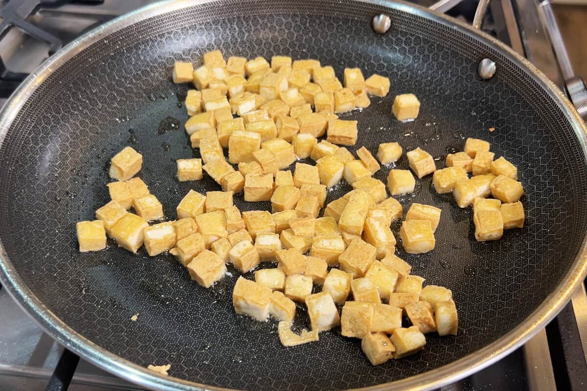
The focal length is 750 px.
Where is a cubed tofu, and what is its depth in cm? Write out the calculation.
Location: (251, 299)
Edges: (237, 280), (267, 317)
Size in the image = √((267 − 237)² + (317 − 280)²) = 48 px
True size ≈ 2.3 cm
Distance from the camera = focal length × true size ÷ size in the image = 750 × 2.3 ÷ 48 = 35.9 cm
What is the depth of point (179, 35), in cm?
47.5
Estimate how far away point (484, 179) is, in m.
0.409
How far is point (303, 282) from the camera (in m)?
0.366
